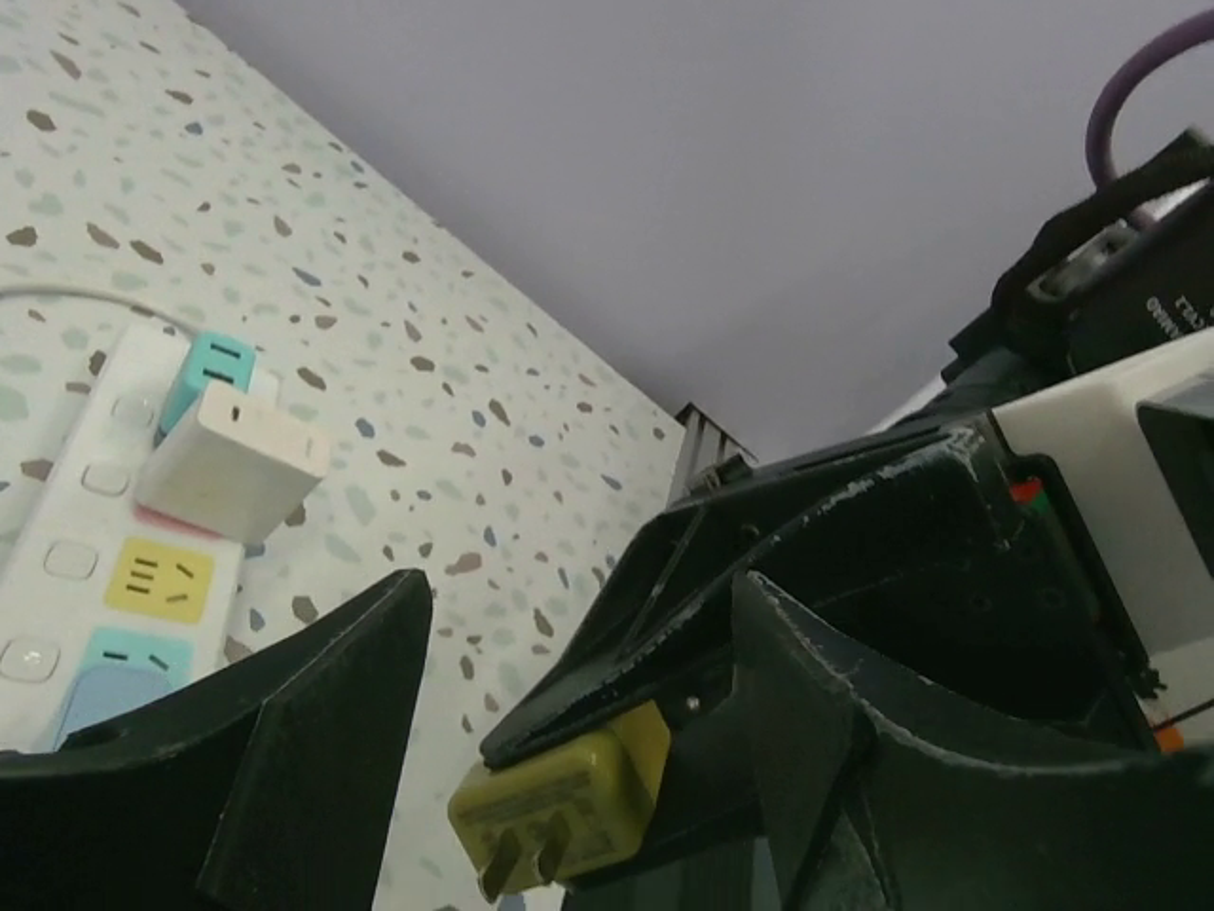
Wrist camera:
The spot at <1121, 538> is 299 mm above the table.
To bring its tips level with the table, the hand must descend 225 mm.
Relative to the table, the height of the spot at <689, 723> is 189 mm.
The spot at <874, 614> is 249 mm above the table.
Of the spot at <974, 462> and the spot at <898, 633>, the spot at <974, 462> is higher.
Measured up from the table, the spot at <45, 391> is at 0 mm.
